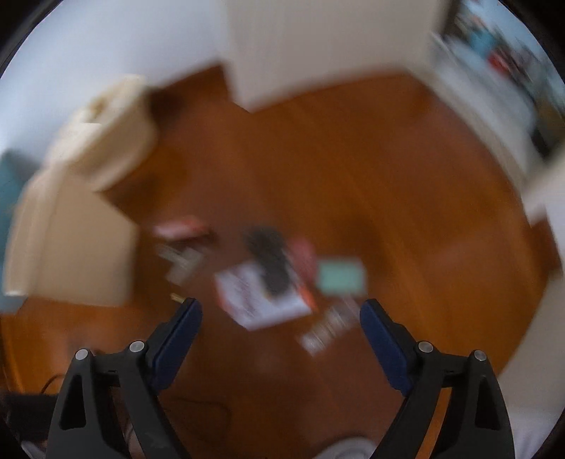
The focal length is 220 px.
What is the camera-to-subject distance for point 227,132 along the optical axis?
0.49 meters

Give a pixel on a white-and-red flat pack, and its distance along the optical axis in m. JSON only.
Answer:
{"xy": [254, 300], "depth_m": 0.355}

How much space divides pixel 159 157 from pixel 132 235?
22.2 centimetres

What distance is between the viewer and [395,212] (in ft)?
1.30

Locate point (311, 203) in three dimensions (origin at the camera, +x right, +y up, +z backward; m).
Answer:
(0.059, 0.072, -0.410)

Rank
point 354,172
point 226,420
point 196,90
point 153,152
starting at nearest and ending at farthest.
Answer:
point 226,420 < point 354,172 < point 153,152 < point 196,90

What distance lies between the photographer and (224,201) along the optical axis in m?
0.42

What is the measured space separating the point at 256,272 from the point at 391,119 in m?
0.54

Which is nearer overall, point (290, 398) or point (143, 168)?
point (290, 398)

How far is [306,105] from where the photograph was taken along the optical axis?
50.5cm

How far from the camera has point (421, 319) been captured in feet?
1.07

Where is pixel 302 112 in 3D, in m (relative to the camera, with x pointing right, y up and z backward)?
(0.057, 0.337, -0.496)

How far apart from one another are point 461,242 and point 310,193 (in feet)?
1.20

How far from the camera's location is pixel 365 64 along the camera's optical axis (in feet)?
1.70

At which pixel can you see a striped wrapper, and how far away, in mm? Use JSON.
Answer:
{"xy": [328, 328], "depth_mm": 337}

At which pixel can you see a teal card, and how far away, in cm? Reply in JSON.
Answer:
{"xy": [341, 277], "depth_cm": 36.2}

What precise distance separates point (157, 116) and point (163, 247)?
1.574ft

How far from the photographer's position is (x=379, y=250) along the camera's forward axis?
1.224 feet

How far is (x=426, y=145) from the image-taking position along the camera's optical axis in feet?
1.48
